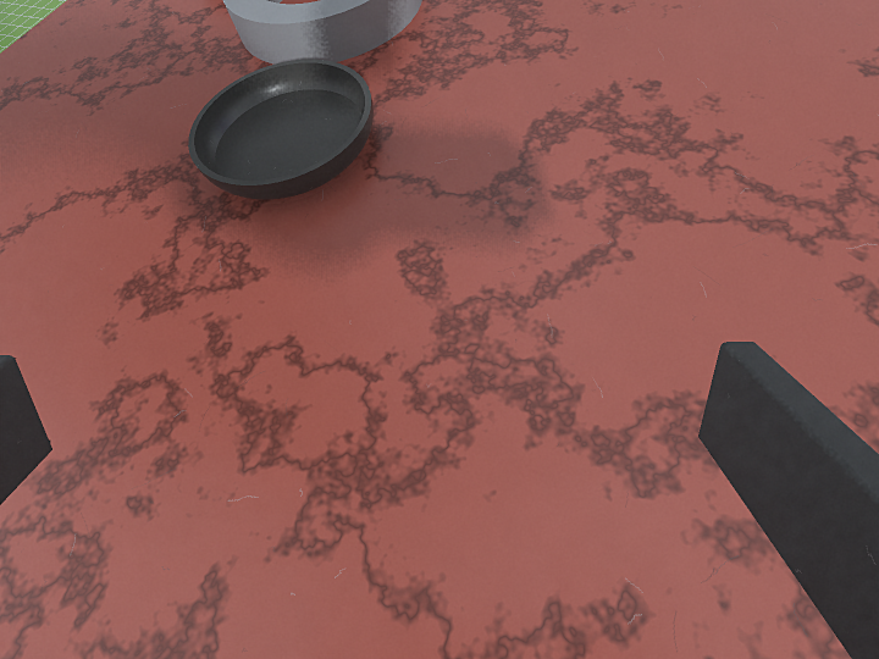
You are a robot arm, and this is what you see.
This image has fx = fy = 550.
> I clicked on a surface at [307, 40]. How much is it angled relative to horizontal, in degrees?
Approx. 90°
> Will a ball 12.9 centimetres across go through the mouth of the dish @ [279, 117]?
No
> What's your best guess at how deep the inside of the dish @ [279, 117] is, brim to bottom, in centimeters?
Approx. 1.2 centimetres
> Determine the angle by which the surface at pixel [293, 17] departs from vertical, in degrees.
Approx. 88°
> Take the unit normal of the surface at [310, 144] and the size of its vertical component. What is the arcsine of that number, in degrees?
Approx. 90°
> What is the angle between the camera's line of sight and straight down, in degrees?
Approx. 32°
